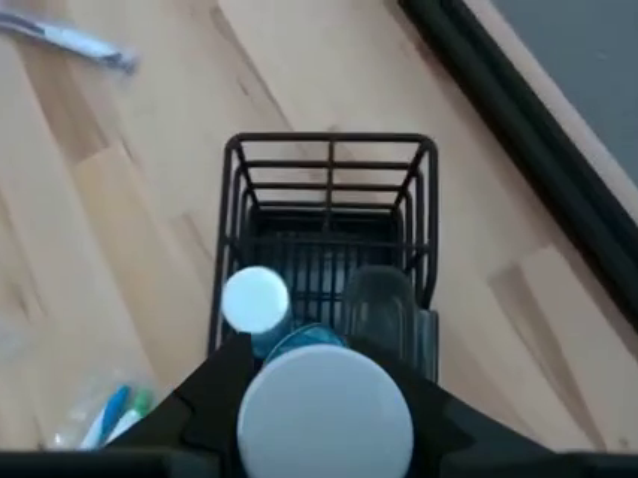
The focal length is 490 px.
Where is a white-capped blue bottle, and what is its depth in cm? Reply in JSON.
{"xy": [256, 298], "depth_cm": 16.2}
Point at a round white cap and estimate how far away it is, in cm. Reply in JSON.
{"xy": [326, 426], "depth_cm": 6.6}
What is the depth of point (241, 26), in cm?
30.5
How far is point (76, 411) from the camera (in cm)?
26.3
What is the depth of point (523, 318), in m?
0.246
